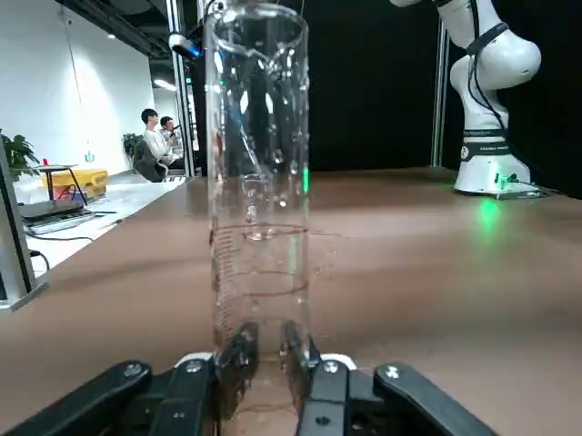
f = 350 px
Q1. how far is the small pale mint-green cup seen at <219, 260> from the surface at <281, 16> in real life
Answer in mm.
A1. not in frame

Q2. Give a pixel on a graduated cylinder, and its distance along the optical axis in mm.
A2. <260, 181>, 101 millimeters

